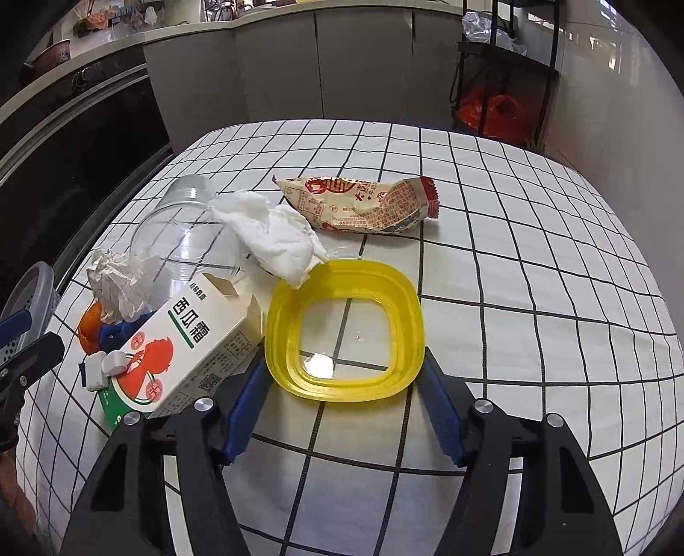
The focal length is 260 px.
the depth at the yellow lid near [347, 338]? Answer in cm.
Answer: 13.6 centimeters
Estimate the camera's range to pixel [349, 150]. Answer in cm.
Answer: 27.0 centimeters
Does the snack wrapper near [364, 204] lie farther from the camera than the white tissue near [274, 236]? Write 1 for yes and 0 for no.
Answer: 1
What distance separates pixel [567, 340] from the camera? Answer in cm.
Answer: 12.2 centimeters
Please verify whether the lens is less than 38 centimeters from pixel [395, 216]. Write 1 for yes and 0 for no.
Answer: 1
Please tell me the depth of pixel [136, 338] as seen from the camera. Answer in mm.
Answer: 110 millimeters
